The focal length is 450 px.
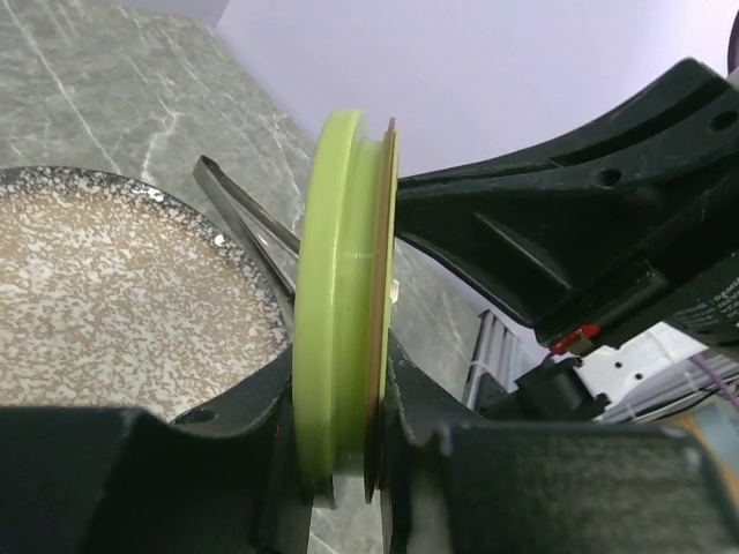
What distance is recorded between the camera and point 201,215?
434 mm

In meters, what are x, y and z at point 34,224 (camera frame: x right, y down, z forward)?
(-0.244, -0.041, 0.327)

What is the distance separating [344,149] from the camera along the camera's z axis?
97mm

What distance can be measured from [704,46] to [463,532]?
77.2 centimetres

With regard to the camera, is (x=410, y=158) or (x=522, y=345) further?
(x=522, y=345)

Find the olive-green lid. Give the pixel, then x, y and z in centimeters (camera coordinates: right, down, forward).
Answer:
[335, 289], at (-0.6, 0.2, 8.5)

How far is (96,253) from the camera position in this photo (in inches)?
13.72

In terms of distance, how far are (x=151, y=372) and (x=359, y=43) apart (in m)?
0.624

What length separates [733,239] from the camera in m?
0.144

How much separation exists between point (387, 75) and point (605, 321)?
66.6 centimetres

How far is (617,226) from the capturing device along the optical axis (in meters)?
0.158

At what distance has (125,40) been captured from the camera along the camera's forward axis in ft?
1.864

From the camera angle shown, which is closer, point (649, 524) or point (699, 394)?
point (649, 524)

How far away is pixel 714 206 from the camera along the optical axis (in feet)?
0.455

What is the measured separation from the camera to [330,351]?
84 millimetres

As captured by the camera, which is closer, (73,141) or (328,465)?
(328,465)

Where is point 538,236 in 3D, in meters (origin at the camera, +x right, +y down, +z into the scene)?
(0.064, -0.016, 0.168)

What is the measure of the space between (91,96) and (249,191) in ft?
0.614
